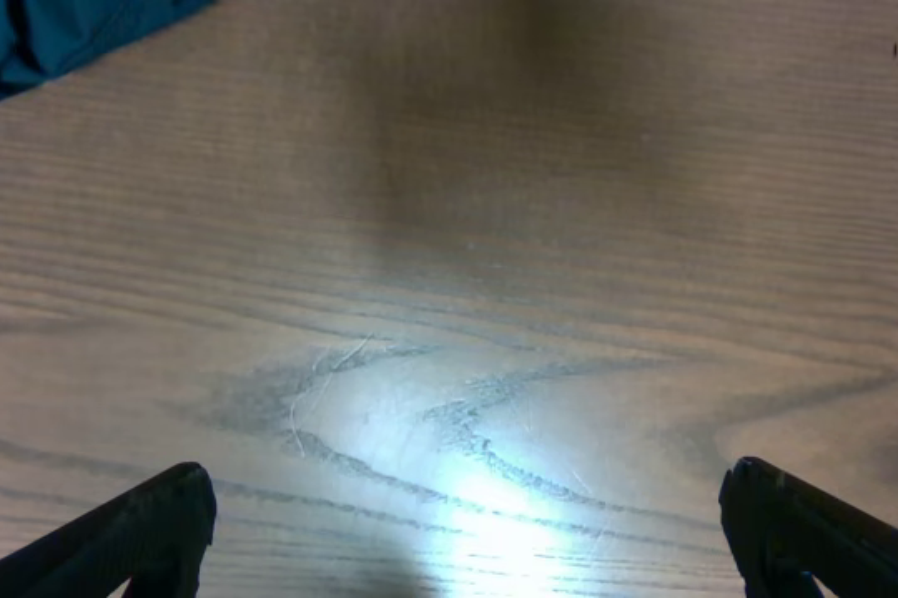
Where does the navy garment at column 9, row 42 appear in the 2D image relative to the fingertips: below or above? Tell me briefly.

The navy garment at column 9, row 42 appears above the fingertips in the 2D image.

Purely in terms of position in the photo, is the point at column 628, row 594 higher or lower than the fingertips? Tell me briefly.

In the photo, the point at column 628, row 594 appears lower than the fingertips.

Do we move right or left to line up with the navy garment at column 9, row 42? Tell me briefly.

left

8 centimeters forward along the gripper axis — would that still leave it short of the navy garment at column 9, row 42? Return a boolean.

true

